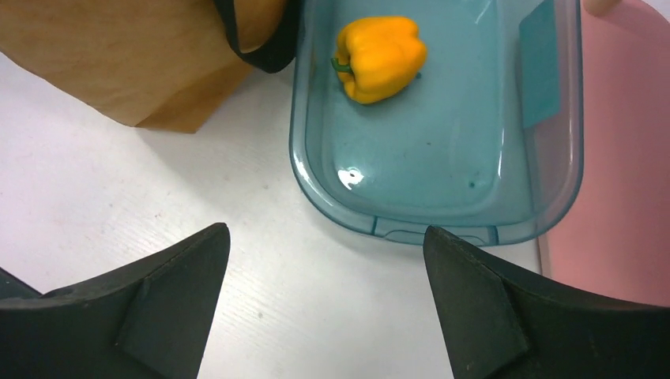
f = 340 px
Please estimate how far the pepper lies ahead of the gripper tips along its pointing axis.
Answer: Around 21 cm to go.
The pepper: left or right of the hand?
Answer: Right, as far as I can tell.
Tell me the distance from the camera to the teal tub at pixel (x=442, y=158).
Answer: That's 37 cm.
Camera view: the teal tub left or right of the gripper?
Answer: Right!
